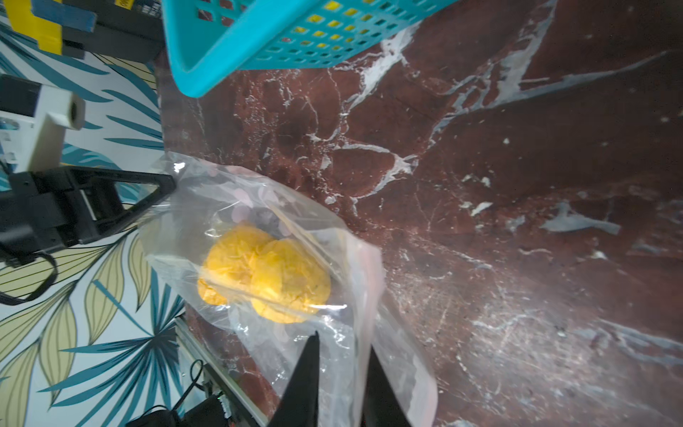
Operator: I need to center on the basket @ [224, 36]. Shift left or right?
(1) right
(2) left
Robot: 2
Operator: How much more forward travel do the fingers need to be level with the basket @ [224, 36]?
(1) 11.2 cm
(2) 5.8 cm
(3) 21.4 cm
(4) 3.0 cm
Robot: 2
